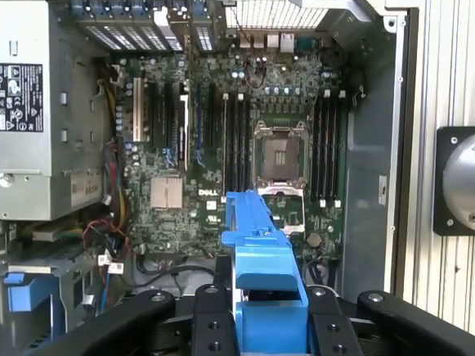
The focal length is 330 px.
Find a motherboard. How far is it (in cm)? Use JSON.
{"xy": [237, 120], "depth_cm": 44.9}
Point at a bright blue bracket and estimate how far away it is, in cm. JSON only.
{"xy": [271, 327], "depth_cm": 9.9}
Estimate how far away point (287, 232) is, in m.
0.440
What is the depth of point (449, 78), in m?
0.460
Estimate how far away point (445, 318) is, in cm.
49.6
